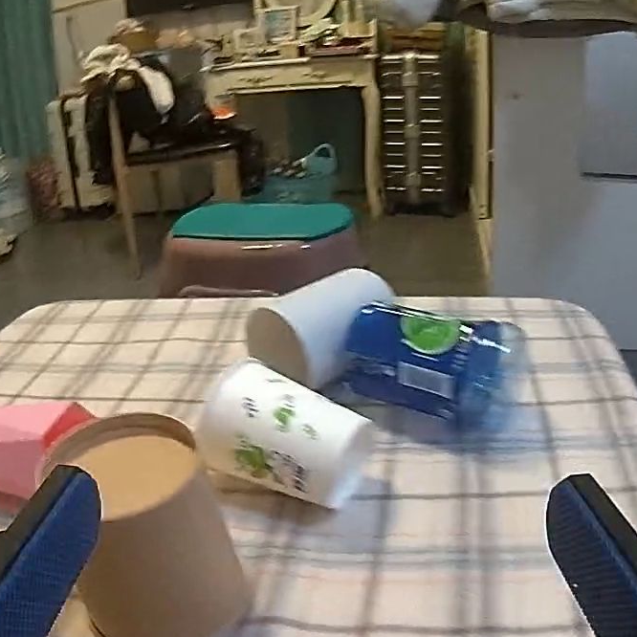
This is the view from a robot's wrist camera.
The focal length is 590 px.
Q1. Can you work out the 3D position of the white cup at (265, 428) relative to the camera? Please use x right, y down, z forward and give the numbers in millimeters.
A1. (-32, 63, 308)

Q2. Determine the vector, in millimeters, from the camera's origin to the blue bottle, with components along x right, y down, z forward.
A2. (66, 33, 356)

